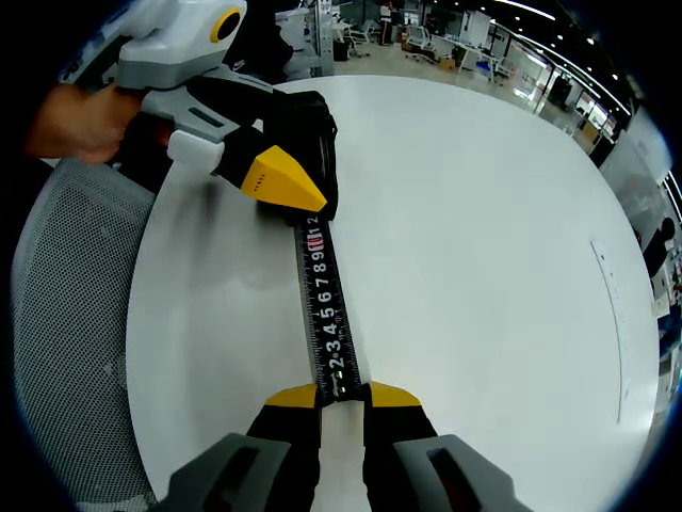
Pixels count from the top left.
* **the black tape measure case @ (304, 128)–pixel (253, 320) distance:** 13.3 cm
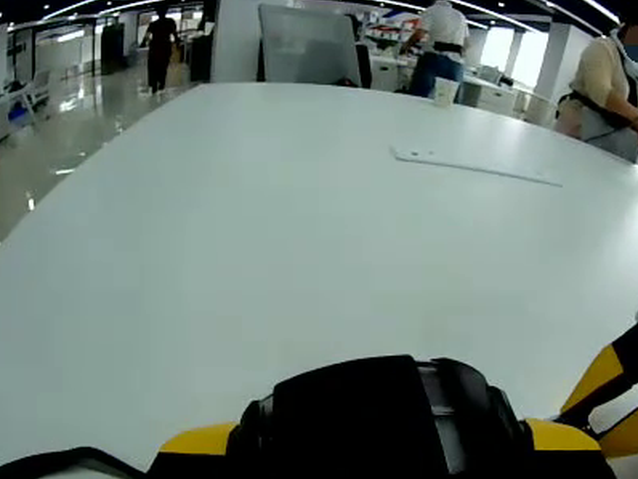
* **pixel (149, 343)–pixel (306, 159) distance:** 30.5 cm
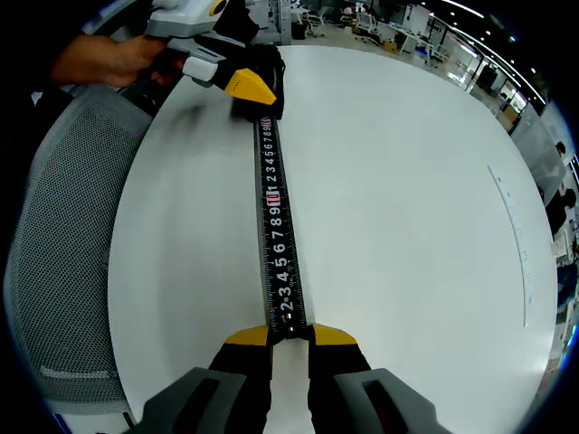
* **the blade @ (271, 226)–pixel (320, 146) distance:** 9.9 cm
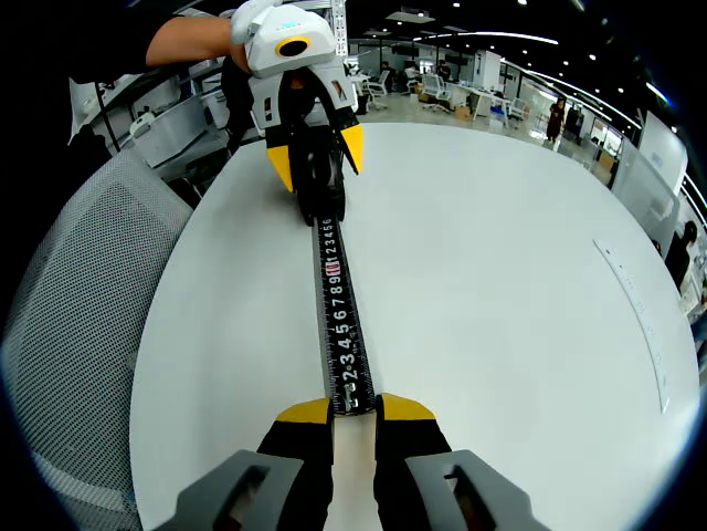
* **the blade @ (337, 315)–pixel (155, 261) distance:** 26.1 cm
